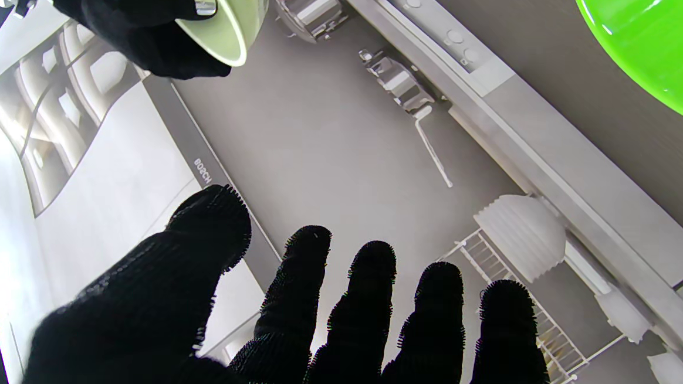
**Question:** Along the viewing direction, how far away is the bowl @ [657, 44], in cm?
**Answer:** 18.8 cm.

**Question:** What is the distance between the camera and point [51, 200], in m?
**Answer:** 0.695 m.

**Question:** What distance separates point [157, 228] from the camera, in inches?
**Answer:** 21.9 in.

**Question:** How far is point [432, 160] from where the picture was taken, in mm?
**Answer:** 460 mm.

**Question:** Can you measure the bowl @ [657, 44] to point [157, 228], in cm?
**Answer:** 64.4 cm.

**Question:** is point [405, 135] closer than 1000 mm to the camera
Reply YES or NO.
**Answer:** YES.

